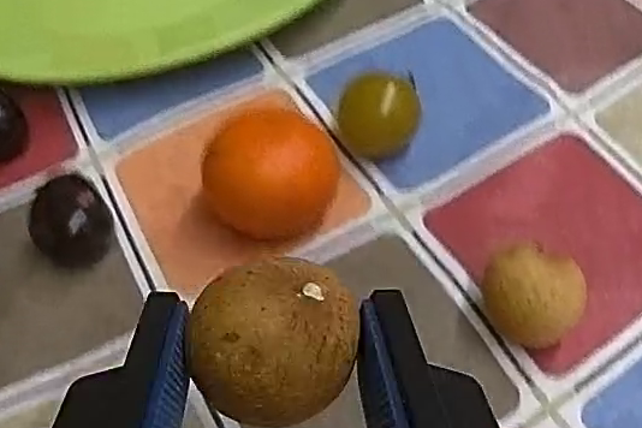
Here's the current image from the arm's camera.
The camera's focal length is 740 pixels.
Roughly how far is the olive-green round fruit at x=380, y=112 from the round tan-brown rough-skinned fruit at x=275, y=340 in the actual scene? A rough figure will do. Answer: approximately 13cm
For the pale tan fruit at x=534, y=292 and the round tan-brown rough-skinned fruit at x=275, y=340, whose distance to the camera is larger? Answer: the pale tan fruit
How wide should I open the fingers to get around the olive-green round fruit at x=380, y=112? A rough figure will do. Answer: approximately 3cm
